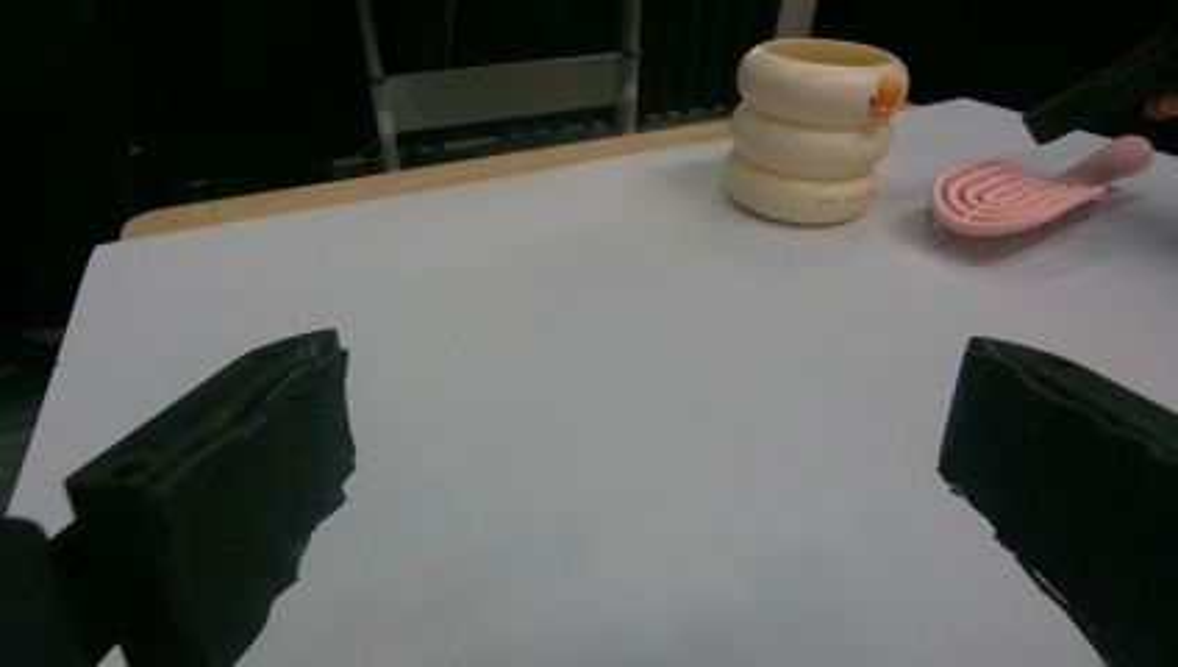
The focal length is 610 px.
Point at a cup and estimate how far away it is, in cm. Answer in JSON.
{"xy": [823, 87], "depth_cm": 34.5}
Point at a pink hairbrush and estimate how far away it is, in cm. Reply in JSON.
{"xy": [998, 207], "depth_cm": 36.0}
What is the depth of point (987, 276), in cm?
35.1
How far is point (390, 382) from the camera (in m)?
0.269
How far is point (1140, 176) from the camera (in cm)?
47.9
